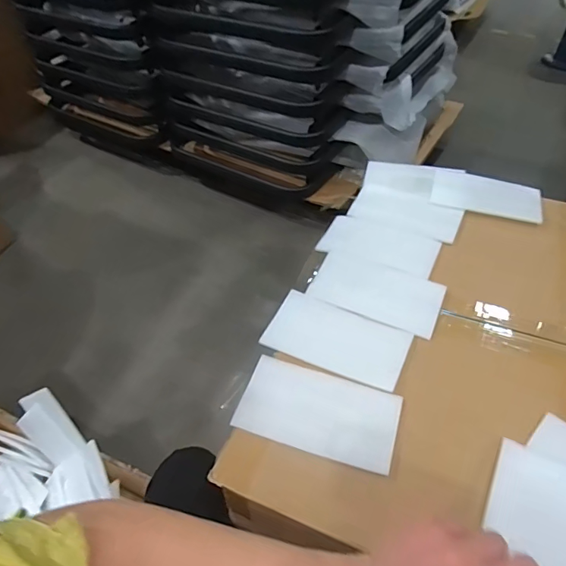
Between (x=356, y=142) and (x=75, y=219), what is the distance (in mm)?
1049

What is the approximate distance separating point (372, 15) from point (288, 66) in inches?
12.33

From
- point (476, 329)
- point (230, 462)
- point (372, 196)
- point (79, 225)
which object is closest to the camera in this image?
point (230, 462)

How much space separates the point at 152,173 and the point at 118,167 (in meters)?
0.130

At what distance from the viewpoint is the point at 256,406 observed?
41.6 centimetres

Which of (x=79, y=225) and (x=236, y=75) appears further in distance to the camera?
(x=79, y=225)

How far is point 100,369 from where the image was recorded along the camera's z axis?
111.9 centimetres

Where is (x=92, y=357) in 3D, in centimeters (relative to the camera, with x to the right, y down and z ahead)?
(-47.8, 18.9, 114.3)

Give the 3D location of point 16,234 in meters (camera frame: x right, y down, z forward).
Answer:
(-0.859, -0.155, 1.466)

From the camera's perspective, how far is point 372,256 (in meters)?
0.563

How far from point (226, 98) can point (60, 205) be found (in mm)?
728

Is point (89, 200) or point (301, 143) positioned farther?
point (89, 200)

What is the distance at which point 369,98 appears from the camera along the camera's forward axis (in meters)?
1.290

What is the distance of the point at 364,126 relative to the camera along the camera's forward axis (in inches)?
52.39

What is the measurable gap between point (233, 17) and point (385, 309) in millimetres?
1226

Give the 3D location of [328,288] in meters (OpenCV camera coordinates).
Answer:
(0.053, 0.007, 0.525)

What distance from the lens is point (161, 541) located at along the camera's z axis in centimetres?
25.8

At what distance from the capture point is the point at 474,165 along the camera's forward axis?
6.802 ft

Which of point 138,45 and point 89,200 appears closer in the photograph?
point 138,45

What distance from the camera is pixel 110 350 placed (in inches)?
45.49

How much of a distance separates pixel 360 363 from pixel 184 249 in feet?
3.382

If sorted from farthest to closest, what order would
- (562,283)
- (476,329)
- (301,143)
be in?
(301,143) → (562,283) → (476,329)

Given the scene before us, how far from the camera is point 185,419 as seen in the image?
3.563 ft
